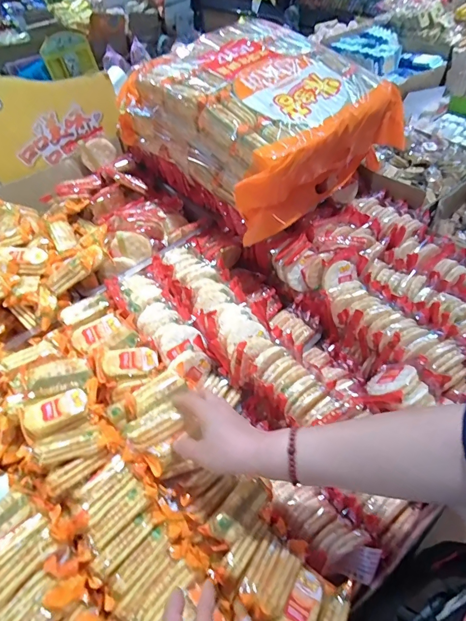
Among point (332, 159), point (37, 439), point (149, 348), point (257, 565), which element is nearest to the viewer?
point (257, 565)

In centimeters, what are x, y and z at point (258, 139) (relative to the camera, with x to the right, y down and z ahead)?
(3.7, -24.3, 52.7)

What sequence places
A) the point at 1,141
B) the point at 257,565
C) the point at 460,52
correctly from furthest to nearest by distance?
the point at 460,52, the point at 1,141, the point at 257,565

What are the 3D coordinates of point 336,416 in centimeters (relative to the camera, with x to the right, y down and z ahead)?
(13.2, 13.6, 47.4)

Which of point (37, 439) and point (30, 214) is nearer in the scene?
point (37, 439)

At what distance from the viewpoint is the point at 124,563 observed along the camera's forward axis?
381 mm

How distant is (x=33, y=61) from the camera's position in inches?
82.37

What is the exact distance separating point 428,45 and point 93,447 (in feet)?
4.189

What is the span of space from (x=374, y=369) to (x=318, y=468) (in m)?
0.285

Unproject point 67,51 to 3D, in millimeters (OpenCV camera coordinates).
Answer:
(-988, -1549, 2221)

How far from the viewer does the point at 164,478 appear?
18.25 inches

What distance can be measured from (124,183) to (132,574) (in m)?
0.628

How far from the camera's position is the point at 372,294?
1.949 ft

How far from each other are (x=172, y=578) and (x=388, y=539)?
0.889 ft

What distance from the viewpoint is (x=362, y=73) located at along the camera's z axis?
0.614m

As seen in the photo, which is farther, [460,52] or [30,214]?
[460,52]

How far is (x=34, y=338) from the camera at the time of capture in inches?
22.76

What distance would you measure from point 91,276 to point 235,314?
257mm

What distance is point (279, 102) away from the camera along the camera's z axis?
1.846ft

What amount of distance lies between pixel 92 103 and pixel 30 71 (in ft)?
6.258

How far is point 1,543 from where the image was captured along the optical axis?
391 millimetres

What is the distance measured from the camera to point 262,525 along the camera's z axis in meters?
0.442
